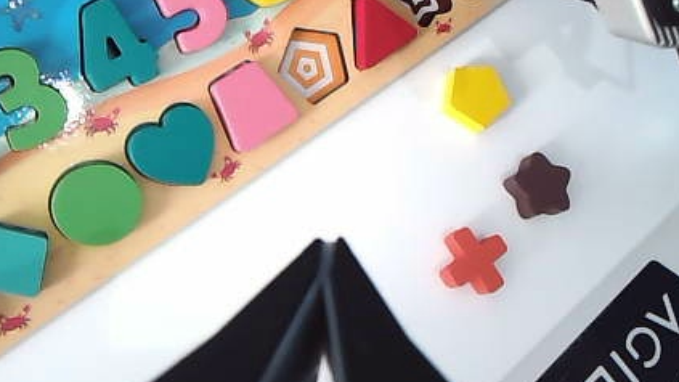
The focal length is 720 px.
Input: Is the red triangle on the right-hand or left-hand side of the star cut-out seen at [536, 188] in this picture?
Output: Left
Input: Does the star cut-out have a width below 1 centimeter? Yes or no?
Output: No
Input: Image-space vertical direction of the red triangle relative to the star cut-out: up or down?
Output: Up
